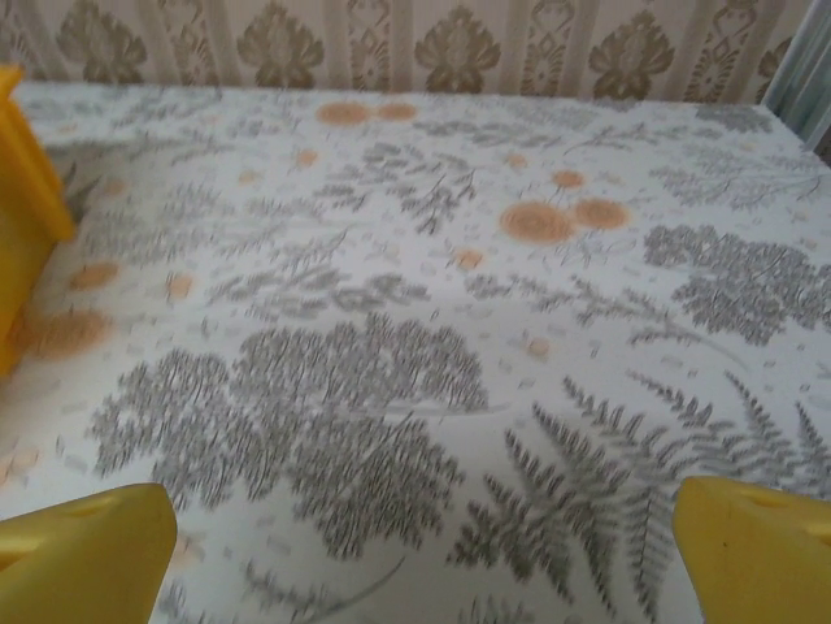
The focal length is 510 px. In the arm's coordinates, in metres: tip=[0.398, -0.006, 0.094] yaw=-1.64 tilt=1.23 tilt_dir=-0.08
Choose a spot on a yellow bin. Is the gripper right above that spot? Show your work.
Yellow bin: at (35, 220)
Going straight down, the gripper lands: below the picture
Offset right in the picture ≈ -0.187 m
Offset up in the picture ≈ 0.170 m
Picture right, in the arm's axes = (cos(yaw), sin(yaw)) = (cos(-1.64), sin(-1.64)) = (-0.069, -0.998)
Picture up, in the arm's axes = (-sin(yaw), cos(yaw)) = (0.998, -0.069)
Move = offset right · picture right + offset up · picture up = -0.187 · (-0.069, -0.998) + 0.170 · (0.998, -0.069) = (0.183, 0.175) m
New position = tip + move = (0.398, -0.006) + (0.183, 0.175) = (0.581, 0.169) m
Distance to move = √(0.183² + 0.175²) = 0.253 m
Lined up (within 0.02 m)? 0.253 ≥ 0.02, so no
